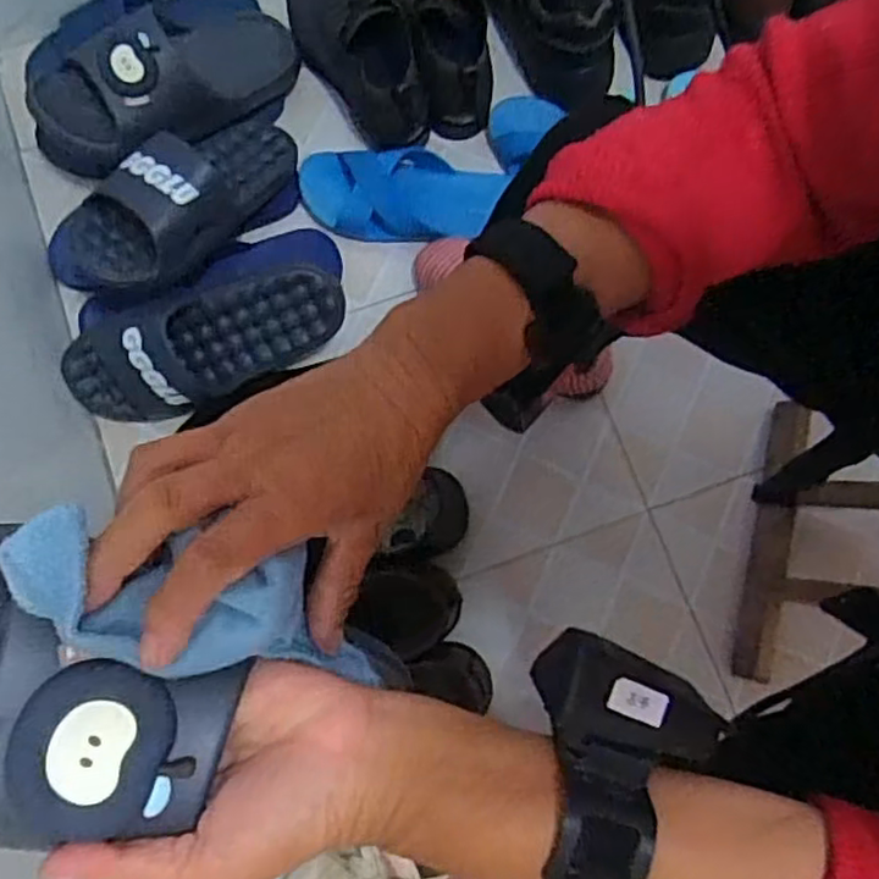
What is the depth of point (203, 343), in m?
0.73
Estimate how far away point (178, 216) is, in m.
0.73
